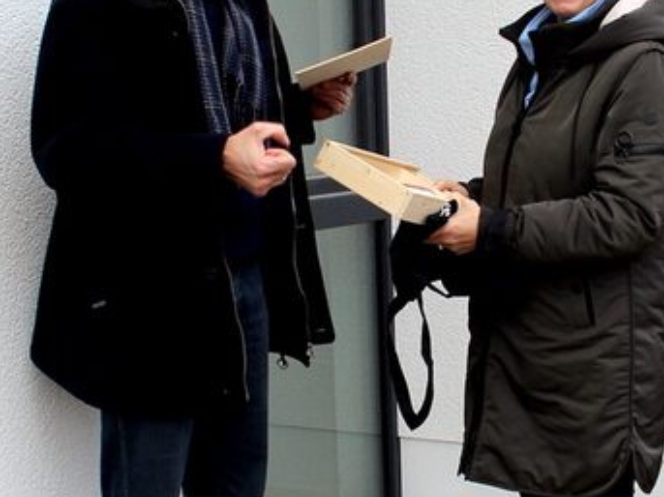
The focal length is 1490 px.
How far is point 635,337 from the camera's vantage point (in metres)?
2.91

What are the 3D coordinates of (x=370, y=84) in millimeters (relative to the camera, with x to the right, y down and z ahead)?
(119, -505, 4573)

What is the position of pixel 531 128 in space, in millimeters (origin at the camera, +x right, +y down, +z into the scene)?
(405, -244, 3024)

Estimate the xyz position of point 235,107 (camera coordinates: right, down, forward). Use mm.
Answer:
(-186, -271, 2856)

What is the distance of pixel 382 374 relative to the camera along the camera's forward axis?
4562mm

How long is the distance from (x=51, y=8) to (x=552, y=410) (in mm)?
1241

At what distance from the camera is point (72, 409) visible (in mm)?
3055

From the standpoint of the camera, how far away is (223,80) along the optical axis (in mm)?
2833

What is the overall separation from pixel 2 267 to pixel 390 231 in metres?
1.90

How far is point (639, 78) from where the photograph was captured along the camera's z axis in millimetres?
2863

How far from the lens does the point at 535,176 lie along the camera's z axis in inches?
118

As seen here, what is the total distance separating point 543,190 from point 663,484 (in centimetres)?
169

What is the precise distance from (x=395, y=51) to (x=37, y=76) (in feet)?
6.82

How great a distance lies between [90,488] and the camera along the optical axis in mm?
3102

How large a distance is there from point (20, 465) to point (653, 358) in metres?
1.26

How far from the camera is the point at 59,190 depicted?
2.68 m

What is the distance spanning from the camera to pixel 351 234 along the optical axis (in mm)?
4477

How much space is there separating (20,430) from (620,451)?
1.18 meters
